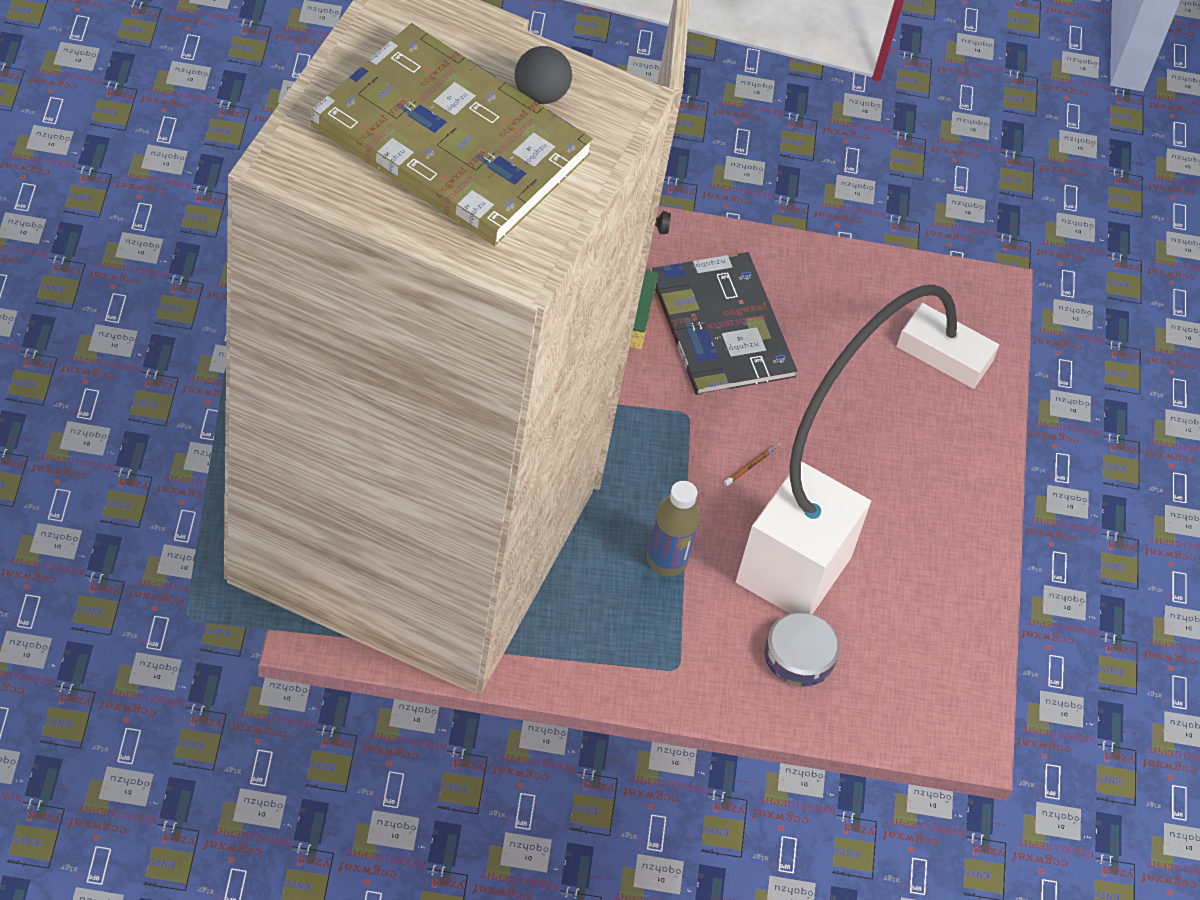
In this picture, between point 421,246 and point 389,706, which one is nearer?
point 421,246

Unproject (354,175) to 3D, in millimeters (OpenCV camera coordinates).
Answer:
(-235, -263, 2663)

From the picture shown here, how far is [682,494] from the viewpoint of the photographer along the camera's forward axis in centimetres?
319.9

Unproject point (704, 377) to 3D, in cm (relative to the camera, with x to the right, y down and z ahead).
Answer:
(13.0, -9.0, 346.3)

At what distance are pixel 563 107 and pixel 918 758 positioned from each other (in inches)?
36.36

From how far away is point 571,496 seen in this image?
3.22 metres

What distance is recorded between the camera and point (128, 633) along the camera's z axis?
13.601 feet

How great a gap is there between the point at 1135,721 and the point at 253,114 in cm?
179.3

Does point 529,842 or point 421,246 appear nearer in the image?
point 421,246

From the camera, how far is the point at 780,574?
3.25 meters

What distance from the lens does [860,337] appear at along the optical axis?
10.709 feet

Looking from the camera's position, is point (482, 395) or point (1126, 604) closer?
point (482, 395)

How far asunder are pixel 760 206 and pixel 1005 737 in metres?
1.72

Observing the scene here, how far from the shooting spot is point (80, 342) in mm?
4438

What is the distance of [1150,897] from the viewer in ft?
13.43

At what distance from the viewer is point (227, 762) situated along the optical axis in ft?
13.26

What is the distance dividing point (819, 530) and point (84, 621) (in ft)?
4.58
